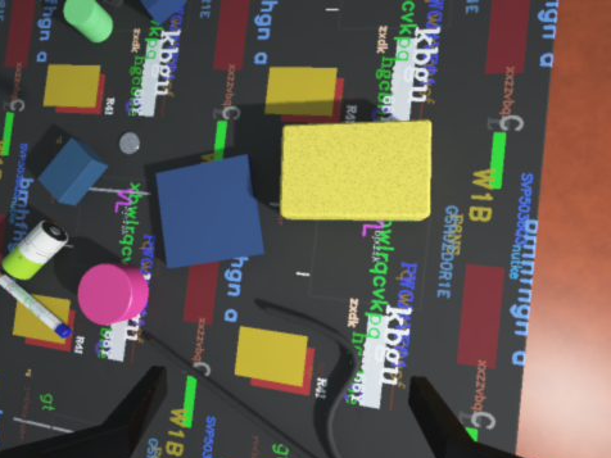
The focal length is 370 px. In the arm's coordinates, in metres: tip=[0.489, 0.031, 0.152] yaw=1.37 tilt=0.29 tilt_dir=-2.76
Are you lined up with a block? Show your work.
Block: at (72, 172)
Spot straight below the gripper: (326, 312)
Offset right in the image ≈ -0.218 m
Offset up in the image ≈ 0.110 m
Image right, in the arm's axes = (cos(yaw), sin(yaw)) = (cos(1.37), sin(1.37)) = (0.199, 0.980)
Image up, in the arm's axes = (-sin(yaw), cos(yaw)) = (-0.980, 0.199)
Move = offset right × image right + offset up × image up = -0.218 × (0.199, 0.980) + 0.110 × (-0.980, 0.199) = (-0.151, -0.192) m
New position = tip + move = (0.489, 0.031) + (-0.151, -0.192) = (0.338, -0.161) m
Length of the move = √((-0.151)² + (-0.192)²) = 0.244 m
Lined up (within 0.02 m)? 0.244 ≥ 0.02, so no
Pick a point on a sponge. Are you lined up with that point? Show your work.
Sponge: at (356, 171)
Spot straight below the gripper: (326, 312)
Offset right in the image ≈ 0.020 m
Offset up in the image ≈ 0.105 m
Image right, in the arm's axes = (cos(yaw), sin(yaw)) = (cos(1.37), sin(1.37)) = (0.199, 0.980)
Image up, in the arm's axes = (-sin(yaw), cos(yaw)) = (-0.980, 0.199)
Move = offset right × image right + offset up × image up = 0.020 × (0.199, 0.980) + 0.105 × (-0.980, 0.199) = (-0.099, 0.040) m
New position = tip + move = (0.489, 0.031) + (-0.099, 0.040) = (0.390, 0.071) m
Length of the move = √((-0.099)² + 0.040²) = 0.107 m
Lined up (within 0.02 m)? 0.107 ≥ 0.02, so no
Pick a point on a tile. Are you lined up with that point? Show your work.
Tile: at (209, 212)
Spot straight below the gripper: (326, 312)
Offset right in the image ≈ -0.096 m
Offset up in the image ≈ 0.077 m
Image right, in the arm's axes = (cos(yaw), sin(yaw)) = (cos(1.37), sin(1.37)) = (0.199, 0.980)
Image up, in the arm's axes = (-sin(yaw), cos(yaw)) = (-0.980, 0.199)
Move = offset right × image right + offset up × image up = -0.096 × (0.199, 0.980) + 0.077 × (-0.980, 0.199) = (-0.095, -0.079) m
New position = tip + move = (0.489, 0.031) + (-0.095, -0.079) = (0.394, -0.048) m
Length of the move = √((-0.095)² + (-0.079)²) = 0.124 m
Lined up (within 0.02 m)? 0.124 ≥ 0.02, so no
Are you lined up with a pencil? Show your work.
Pencil: at (32, 304)
Spot straight below the gripper: (326, 312)
Offset right in the image ≈ -0.262 m
Offset up in the image ≈ -0.006 m, after correcting for the viewing angle (in raw pixels, the point is above the landing spot)
Image right, in the arm's axes = (cos(yaw), sin(yaw)) = (cos(1.37), sin(1.37)) = (0.199, 0.980)
Image up, in the arm's axes = (-sin(yaw), cos(yaw)) = (-0.980, 0.199)
Move = offset right × image right + offset up × image up = -0.262 × (0.199, 0.980) + (-0.006) × (-0.980, 0.199) = (-0.046, -0.258) m
New position = tip + move = (0.489, 0.031) + (-0.046, -0.258) = (0.443, -0.227) m
Length of the move = √((-0.046)² + (-0.258)²) = 0.262 m
Lined up (within 0.02 m)? 0.262 ≥ 0.02, so no
